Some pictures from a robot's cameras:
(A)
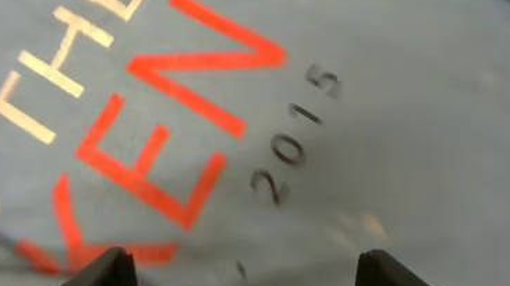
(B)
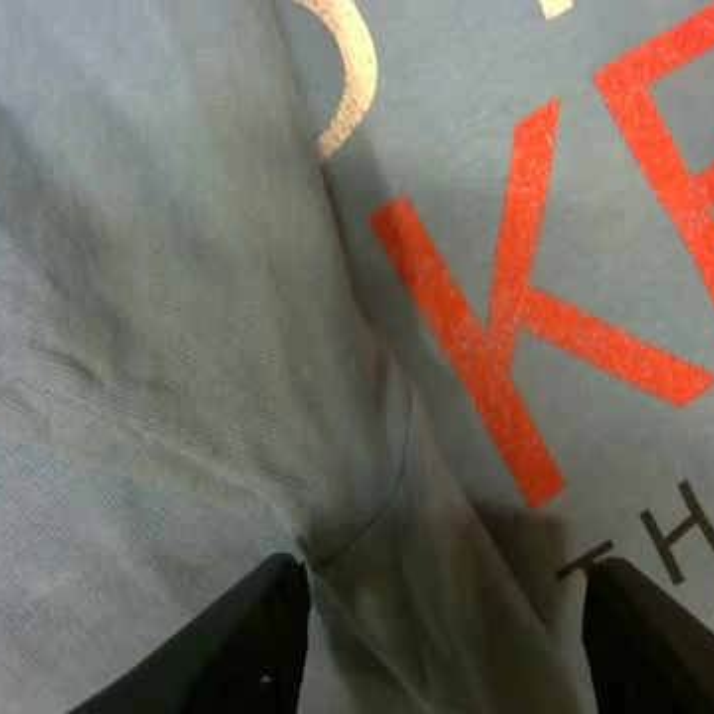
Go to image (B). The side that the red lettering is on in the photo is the right.
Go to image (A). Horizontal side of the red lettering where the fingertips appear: right
